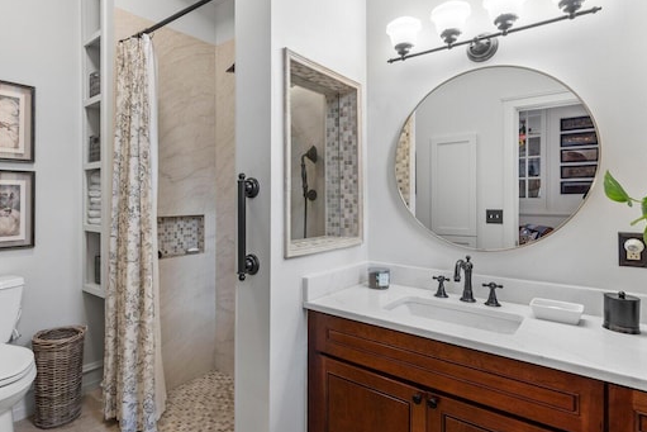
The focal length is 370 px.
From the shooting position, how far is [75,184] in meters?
2.27

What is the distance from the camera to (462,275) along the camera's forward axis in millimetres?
1796

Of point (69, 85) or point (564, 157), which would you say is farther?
point (69, 85)

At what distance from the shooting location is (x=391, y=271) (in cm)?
199

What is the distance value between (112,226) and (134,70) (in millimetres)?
885

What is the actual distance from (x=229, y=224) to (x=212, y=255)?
299mm

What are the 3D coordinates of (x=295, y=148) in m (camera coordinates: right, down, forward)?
(-0.13, -0.31, 1.67)

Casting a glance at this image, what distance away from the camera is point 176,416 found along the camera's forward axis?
2158 mm

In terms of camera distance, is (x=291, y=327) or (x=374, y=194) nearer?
(x=291, y=327)

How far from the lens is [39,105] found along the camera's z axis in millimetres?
2096

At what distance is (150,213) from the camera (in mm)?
1957

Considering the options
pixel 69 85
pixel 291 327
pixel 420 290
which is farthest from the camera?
pixel 69 85

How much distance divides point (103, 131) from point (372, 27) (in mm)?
1682

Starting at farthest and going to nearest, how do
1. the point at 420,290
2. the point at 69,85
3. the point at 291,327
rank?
the point at 69,85 > the point at 420,290 > the point at 291,327

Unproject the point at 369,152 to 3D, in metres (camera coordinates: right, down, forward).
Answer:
(0.24, -0.35, 2.06)

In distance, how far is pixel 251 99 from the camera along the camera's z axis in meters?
1.52

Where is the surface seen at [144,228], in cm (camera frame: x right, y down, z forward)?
(-97, 7, 195)

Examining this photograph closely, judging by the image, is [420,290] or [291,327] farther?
[420,290]

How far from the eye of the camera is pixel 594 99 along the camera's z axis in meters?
1.52

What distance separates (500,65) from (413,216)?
775mm

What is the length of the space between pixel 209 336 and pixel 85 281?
93 cm

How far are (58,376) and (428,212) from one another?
2.17m

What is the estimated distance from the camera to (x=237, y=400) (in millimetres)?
1594
